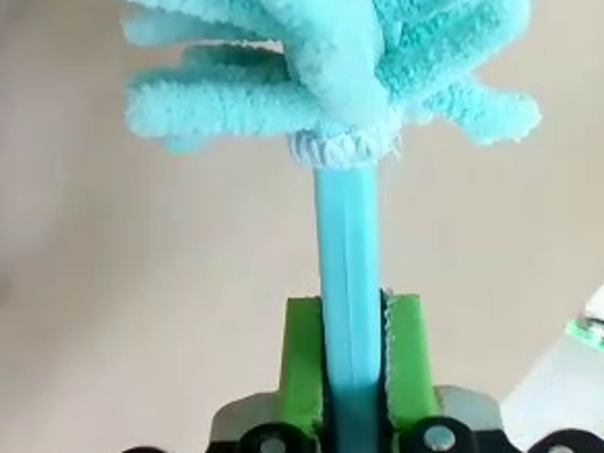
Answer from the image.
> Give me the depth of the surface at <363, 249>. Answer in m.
0.117 m or so.
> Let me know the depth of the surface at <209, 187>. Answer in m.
It's 0.251 m away.
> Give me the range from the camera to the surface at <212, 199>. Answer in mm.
Close to 253 mm.
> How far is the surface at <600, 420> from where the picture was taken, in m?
The depth is 0.475 m.
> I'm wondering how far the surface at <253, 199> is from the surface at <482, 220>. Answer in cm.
Best guess: 12.3 cm.
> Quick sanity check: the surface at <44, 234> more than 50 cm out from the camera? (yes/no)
no
